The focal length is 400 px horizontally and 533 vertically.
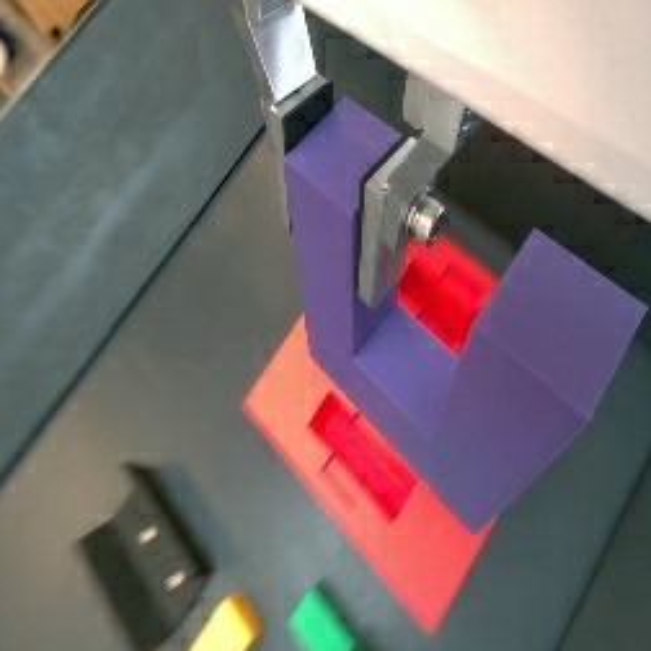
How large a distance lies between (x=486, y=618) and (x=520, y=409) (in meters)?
0.336

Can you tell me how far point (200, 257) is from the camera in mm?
533

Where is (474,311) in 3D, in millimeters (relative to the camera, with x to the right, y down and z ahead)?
(148, -11, 403)

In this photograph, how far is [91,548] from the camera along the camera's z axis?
16.49 inches

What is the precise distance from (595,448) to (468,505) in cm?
30.6

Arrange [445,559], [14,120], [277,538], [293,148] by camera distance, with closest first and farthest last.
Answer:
[293,148], [445,559], [277,538], [14,120]

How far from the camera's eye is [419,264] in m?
0.417

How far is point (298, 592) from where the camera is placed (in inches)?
15.79

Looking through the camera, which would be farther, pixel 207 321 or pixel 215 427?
pixel 207 321

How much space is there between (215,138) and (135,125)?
3.96 inches

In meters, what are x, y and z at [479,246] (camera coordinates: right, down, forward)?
(0.177, -0.068, 0.467)

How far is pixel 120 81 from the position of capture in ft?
1.628

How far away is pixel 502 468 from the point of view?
0.420ft

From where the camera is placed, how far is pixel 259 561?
16.35 inches

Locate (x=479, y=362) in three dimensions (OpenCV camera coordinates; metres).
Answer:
(0.041, 0.007, 0.107)

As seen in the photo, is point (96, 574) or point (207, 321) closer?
point (96, 574)

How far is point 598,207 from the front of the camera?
0.364 meters

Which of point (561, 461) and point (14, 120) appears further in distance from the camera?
point (14, 120)

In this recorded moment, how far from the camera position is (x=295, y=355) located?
41.4cm

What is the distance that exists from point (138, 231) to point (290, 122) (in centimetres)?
46.4

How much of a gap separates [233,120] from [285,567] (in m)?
0.433

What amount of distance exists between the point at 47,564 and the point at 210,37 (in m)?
0.528

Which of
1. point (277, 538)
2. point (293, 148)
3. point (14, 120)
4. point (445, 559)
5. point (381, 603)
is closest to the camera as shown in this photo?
point (293, 148)
